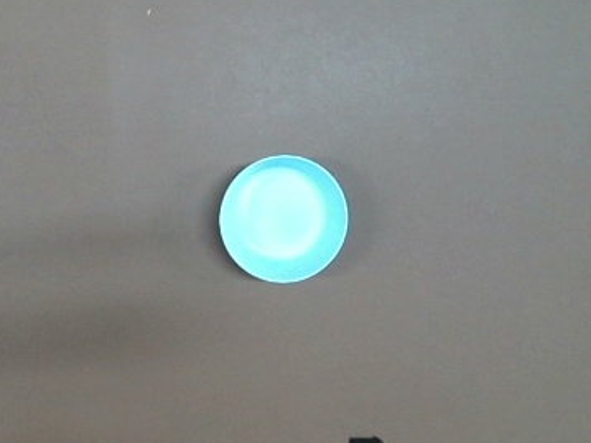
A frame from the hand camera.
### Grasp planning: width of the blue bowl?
Around 122 mm

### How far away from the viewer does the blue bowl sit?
Around 637 mm

